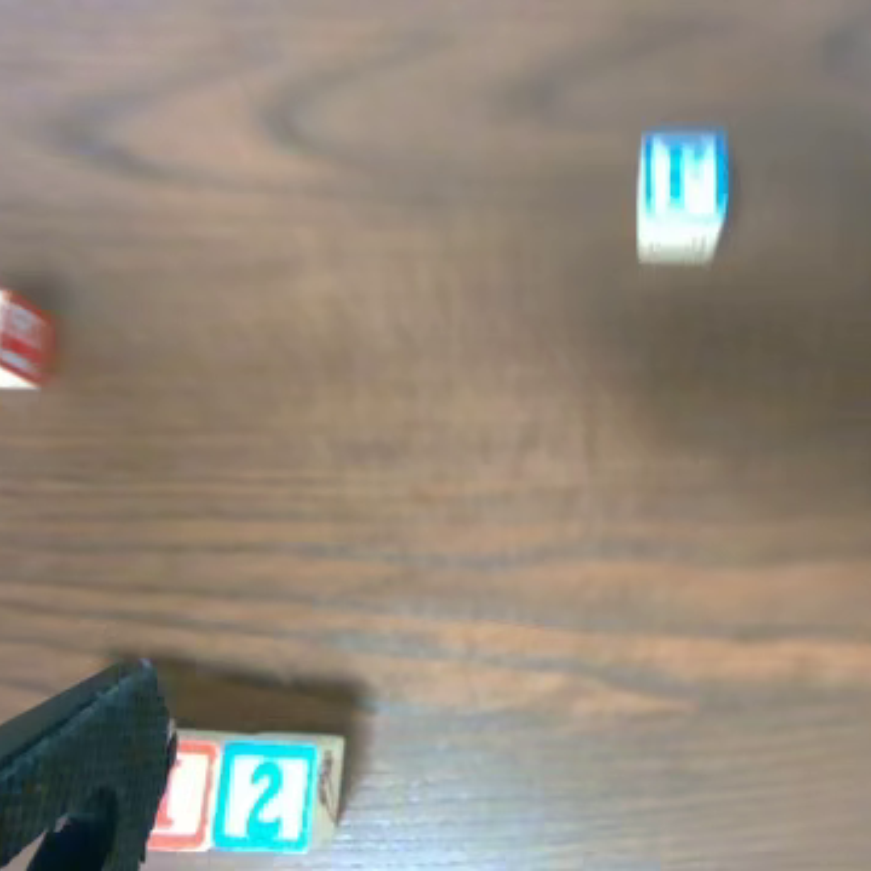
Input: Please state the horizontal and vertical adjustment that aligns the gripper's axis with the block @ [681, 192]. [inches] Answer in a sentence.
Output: Shift 2.0 inches to the right and 1.3 inches up.
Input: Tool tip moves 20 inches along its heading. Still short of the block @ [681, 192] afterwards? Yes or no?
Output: no
